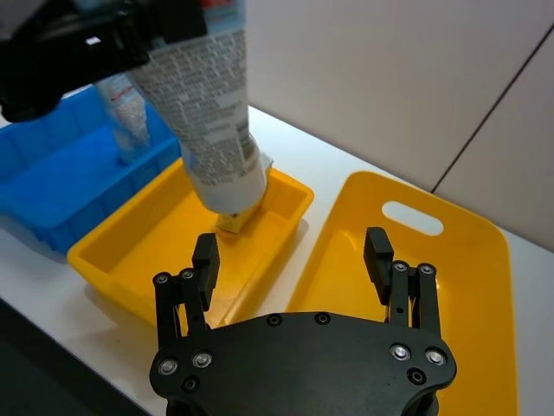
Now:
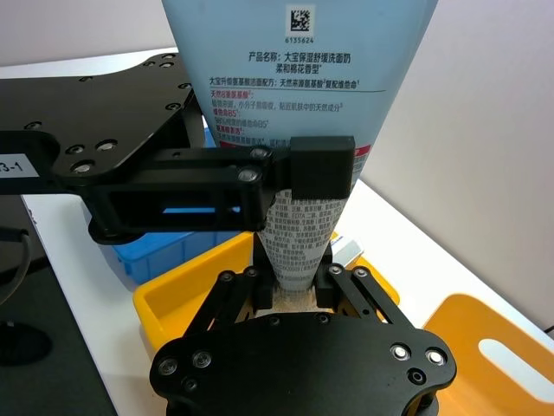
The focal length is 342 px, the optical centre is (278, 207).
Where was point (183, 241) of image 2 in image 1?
[101, 199]
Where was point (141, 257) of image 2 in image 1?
[62, 223]
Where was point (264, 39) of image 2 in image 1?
out of view
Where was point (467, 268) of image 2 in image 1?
[363, 158]
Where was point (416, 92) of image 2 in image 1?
[282, 7]
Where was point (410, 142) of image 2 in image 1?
[289, 58]
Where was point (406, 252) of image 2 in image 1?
[310, 158]
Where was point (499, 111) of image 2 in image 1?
[354, 9]
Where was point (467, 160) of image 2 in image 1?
[339, 62]
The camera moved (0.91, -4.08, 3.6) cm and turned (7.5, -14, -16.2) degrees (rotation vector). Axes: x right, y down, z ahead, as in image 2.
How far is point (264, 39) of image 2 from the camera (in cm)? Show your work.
Match in image 1: out of view, so can't triangulate
Estimated depth ≈ 9.1 cm
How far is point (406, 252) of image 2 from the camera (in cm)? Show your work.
Match in image 1: (310, 158)
Lens distortion: small
Corrected for the turn = (310, 158) rotated by (-7.5, 14, 16.2) degrees = (403, 225)
Disparity in y = 225 - 252 = -27 px
Pixels from centre = 225 - 207 = 18 px
Depth = (focal length * move down - pixels from centre * move ahead) / disparity = (342 * (-4.08) - 18 * 3.6) / (-27) = (-1395.36 - 64.8) / (-27) = -1460.16 / (-27) = 54.1 cm
